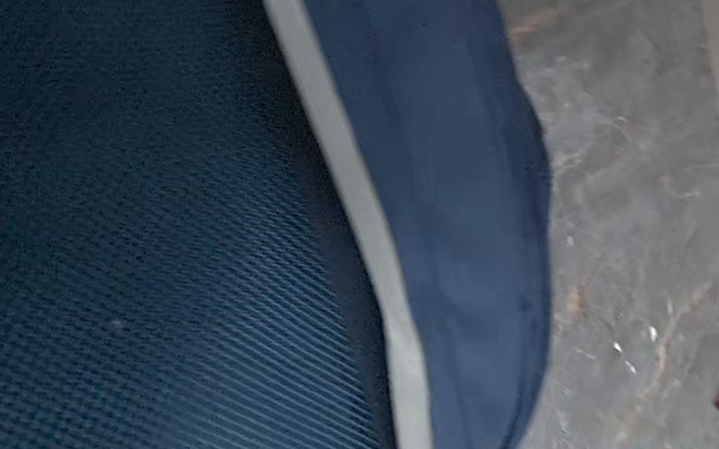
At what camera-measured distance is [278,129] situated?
7.19 inches

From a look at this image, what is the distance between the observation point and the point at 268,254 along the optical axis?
6.81 inches

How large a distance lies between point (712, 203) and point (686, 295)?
0.103 meters

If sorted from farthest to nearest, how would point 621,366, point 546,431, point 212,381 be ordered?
point 621,366 > point 546,431 > point 212,381

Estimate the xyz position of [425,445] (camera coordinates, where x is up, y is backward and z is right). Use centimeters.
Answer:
(-6.0, -17.6, 1.9)

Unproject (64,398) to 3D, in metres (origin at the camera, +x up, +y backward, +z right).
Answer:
(-0.036, -0.152, -0.059)

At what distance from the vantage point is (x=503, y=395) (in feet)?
0.645

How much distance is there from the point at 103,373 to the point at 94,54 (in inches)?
2.74

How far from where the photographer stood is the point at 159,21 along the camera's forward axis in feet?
0.592

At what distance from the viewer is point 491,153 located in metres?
0.205

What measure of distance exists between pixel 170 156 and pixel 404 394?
8.1 cm

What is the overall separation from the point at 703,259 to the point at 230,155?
1.510ft

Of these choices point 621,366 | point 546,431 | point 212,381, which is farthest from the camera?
point 621,366

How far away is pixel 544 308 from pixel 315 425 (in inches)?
3.78

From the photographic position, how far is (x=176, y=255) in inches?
6.52

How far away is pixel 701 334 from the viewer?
18.51 inches

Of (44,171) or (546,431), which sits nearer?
(44,171)

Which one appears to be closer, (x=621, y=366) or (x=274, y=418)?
(x=274, y=418)

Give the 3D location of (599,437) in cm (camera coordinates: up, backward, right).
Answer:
(-13.9, -38.8, 16.3)

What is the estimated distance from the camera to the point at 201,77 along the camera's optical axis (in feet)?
0.591

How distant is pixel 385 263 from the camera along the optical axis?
17.3 centimetres

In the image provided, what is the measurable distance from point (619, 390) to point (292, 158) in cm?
32.9
